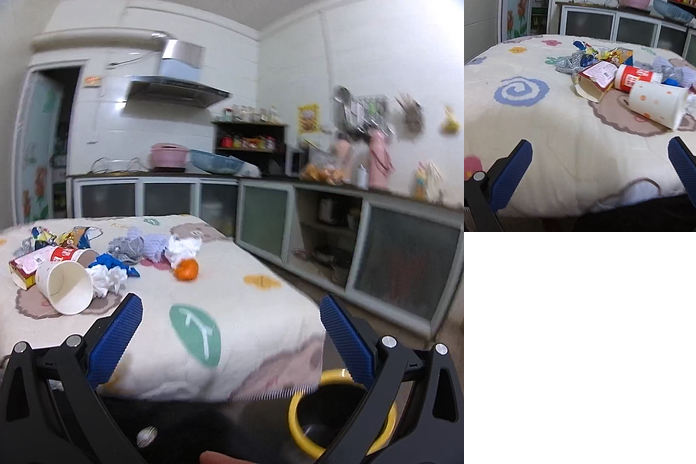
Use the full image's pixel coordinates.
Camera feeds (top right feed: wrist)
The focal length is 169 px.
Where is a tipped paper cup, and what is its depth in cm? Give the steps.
Location: (657, 105)
Edge pixels: (650, 119), (666, 84)
Size in the image = sqrt((666 - 650)**2 + (119 - 84)**2) = 38 px
True size ~ 5.7 cm
Distance from the camera = focal length * true size / size in the image = 169 * 5.7 / 38 = 25.4 cm
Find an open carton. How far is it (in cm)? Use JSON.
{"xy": [596, 82], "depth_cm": 29.4}
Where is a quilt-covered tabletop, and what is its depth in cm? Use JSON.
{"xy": [534, 126], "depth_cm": 21.3}
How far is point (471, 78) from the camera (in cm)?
28.5
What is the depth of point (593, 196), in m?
0.156
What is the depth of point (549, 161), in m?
0.174
